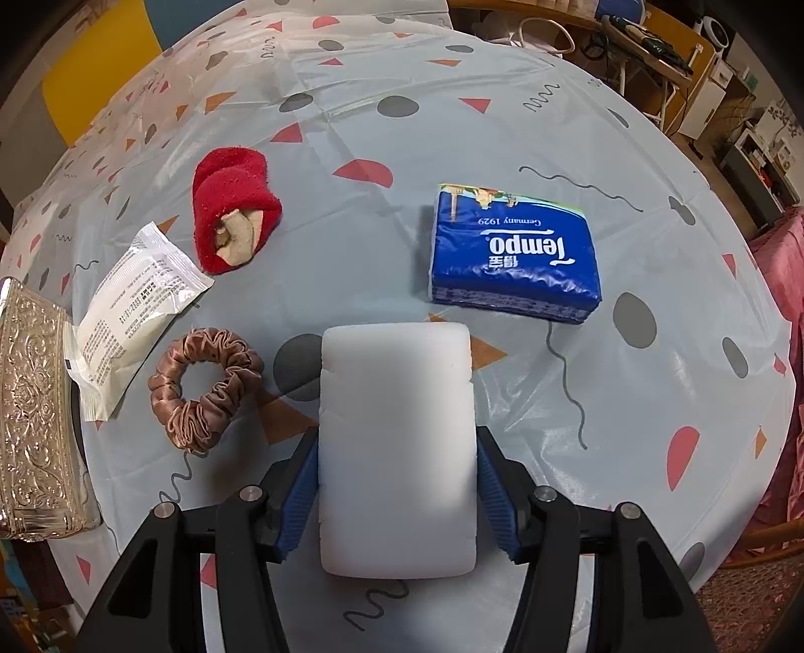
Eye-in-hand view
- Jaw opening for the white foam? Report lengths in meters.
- 0.056 metres
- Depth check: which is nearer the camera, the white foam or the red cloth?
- the white foam
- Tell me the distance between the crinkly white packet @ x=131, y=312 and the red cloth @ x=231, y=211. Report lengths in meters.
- 0.080 metres
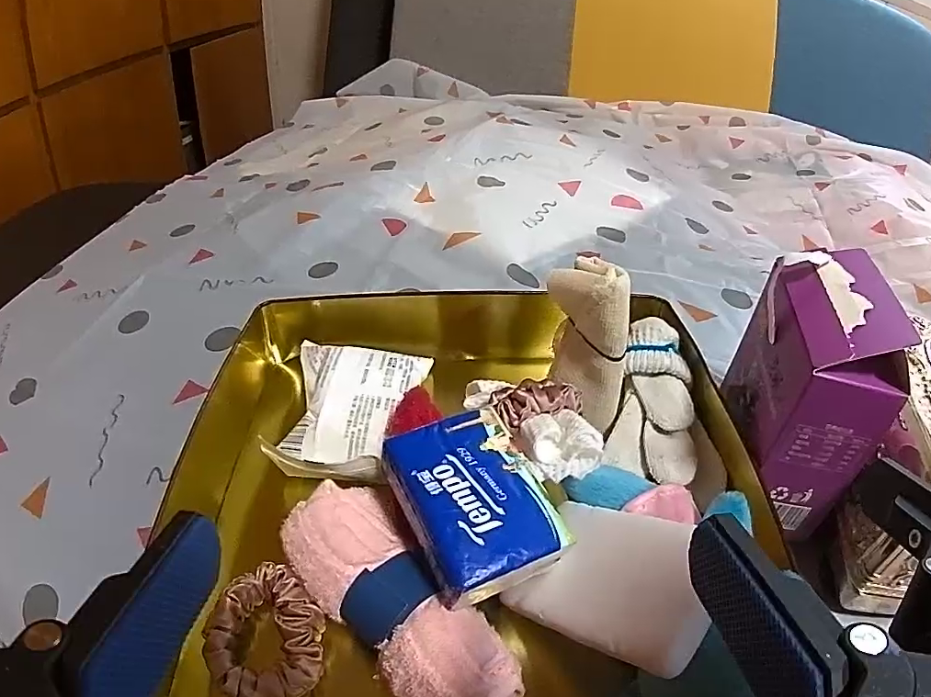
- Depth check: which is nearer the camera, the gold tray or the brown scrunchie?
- the brown scrunchie
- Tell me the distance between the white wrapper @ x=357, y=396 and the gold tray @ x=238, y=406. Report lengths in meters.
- 0.080 metres
